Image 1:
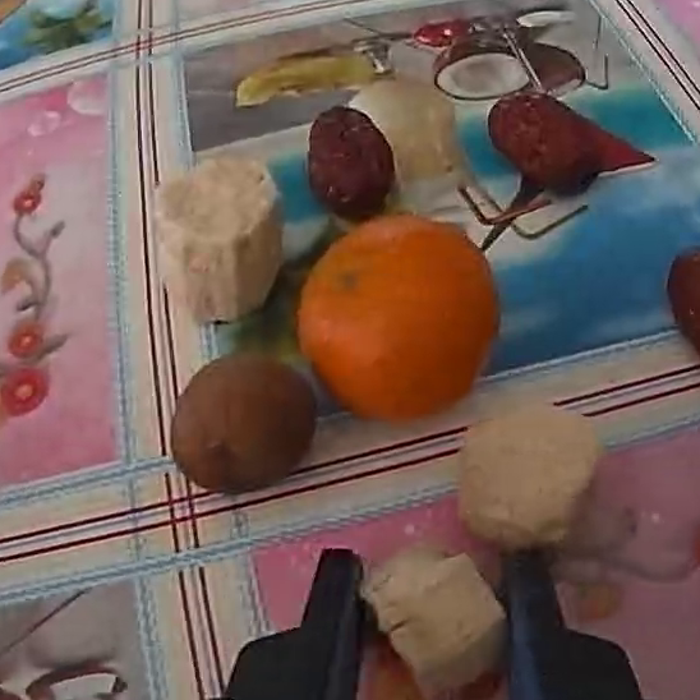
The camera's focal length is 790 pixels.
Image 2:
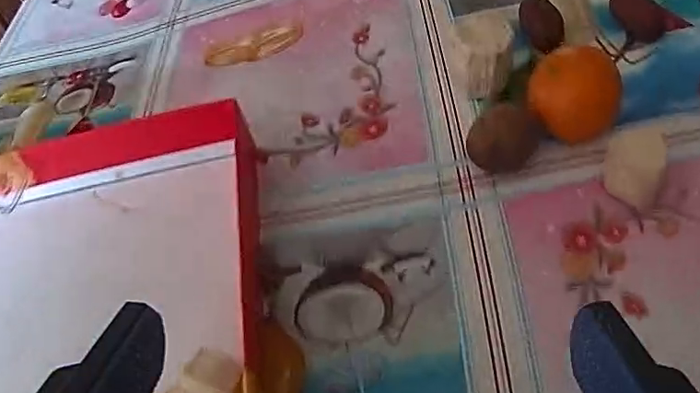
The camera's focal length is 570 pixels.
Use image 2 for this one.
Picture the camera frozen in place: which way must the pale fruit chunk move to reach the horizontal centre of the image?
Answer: right
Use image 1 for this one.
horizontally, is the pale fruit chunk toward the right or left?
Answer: right
